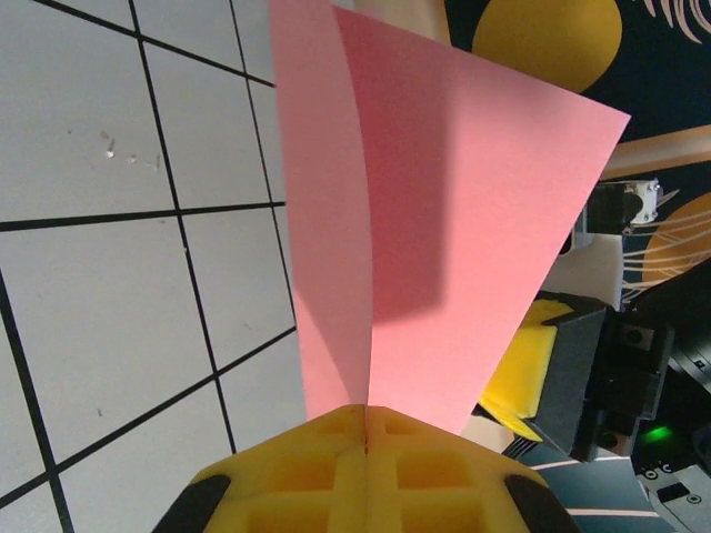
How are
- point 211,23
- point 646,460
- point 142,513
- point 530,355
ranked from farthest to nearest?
point 211,23
point 646,460
point 142,513
point 530,355

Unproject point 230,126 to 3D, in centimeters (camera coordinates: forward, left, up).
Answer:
(31.0, 8.7, 10.1)

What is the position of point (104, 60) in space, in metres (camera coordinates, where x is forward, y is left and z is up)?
(0.222, 0.127, 0.107)

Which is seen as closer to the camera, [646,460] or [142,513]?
[142,513]

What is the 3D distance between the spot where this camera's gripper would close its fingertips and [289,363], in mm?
256

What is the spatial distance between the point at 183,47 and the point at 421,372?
259 mm

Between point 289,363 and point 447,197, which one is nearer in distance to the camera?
point 447,197

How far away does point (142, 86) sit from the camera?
242 mm

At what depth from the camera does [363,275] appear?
10.9cm

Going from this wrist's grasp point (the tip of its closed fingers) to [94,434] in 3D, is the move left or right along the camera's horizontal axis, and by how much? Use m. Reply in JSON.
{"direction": "left", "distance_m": 0.116}

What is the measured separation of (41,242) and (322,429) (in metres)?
0.168

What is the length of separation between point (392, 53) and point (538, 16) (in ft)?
1.993

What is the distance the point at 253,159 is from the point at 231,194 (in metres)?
0.044

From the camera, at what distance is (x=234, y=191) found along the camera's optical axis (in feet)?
1.001

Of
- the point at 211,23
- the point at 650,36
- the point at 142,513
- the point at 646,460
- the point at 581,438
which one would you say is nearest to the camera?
the point at 581,438

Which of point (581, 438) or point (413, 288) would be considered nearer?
point (413, 288)

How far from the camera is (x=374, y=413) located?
0.085m

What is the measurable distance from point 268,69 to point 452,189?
309 mm

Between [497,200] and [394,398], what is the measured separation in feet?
0.203

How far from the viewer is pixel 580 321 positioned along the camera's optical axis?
162 millimetres

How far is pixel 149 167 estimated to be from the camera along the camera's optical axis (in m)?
0.240

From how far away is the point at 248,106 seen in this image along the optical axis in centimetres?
33.4

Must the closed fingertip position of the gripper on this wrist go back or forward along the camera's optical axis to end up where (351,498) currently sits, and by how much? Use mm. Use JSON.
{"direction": "back", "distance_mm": 34}

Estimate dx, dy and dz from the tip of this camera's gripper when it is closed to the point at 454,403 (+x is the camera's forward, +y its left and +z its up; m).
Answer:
(0.048, -0.031, -0.009)

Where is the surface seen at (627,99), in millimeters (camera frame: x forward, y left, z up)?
(558, -351, 218)

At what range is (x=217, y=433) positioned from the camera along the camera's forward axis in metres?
0.261

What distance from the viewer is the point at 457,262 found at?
0.392ft
